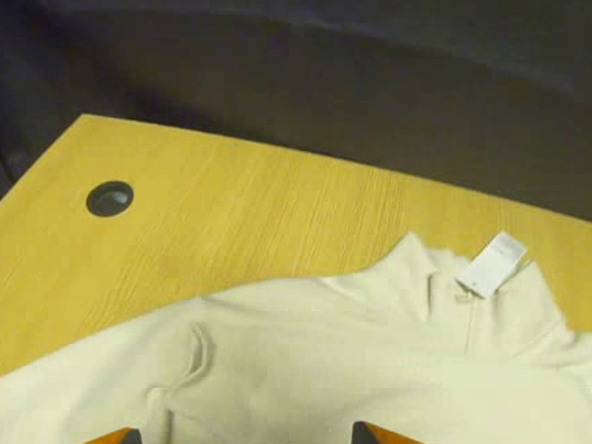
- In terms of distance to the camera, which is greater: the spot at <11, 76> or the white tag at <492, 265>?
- the spot at <11, 76>
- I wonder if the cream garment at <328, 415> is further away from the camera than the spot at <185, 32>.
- no
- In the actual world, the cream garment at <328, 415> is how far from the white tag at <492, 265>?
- roughly 24.5 cm
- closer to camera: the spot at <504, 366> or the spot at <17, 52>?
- the spot at <504, 366>
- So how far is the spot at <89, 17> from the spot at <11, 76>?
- roughly 20.7 cm
